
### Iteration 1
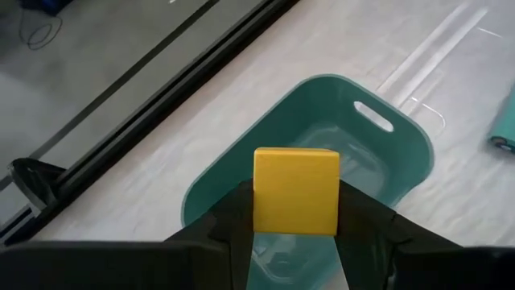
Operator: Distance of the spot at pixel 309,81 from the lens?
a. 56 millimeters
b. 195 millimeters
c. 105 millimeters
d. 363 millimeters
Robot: b
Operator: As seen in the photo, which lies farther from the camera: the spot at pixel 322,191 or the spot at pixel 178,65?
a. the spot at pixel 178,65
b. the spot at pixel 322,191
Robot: a
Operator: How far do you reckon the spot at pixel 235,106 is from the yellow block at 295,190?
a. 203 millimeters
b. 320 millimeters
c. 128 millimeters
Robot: a

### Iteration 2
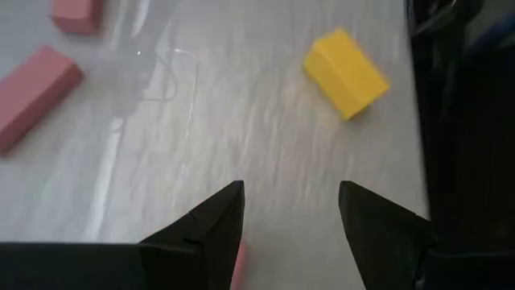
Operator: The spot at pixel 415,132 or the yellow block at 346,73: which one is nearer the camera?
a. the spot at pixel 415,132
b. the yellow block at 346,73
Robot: b
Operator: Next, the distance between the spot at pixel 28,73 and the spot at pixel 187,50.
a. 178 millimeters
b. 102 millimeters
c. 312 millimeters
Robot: b

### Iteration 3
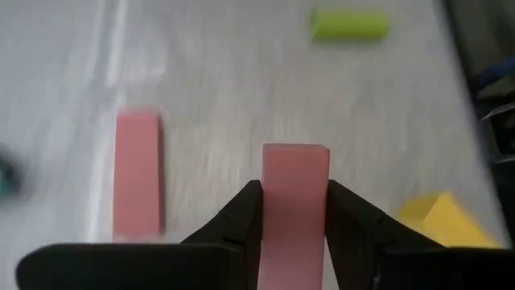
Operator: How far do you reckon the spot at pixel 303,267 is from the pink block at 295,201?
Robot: 23 millimeters
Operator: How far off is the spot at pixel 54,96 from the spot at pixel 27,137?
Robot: 30 millimeters
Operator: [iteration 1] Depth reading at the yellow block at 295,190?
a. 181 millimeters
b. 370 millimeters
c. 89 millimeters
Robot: c

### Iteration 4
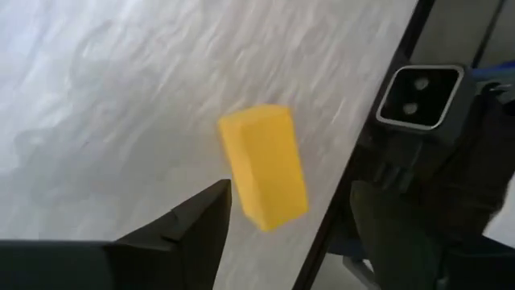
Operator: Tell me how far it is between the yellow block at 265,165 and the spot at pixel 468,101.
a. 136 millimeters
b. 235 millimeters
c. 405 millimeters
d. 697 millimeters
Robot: a
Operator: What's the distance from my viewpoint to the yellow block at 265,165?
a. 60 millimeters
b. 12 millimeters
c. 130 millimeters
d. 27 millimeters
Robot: c
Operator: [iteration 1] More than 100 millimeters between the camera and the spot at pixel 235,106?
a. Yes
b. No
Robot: a
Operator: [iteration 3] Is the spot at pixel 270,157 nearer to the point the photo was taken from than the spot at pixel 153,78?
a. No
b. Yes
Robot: b
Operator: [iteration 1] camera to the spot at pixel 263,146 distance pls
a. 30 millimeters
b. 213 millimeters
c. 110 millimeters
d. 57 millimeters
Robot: b
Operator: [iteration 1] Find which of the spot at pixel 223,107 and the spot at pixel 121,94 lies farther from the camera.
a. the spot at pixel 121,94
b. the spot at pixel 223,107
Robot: a
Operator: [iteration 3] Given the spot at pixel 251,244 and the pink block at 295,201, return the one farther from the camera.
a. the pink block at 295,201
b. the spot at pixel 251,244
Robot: a
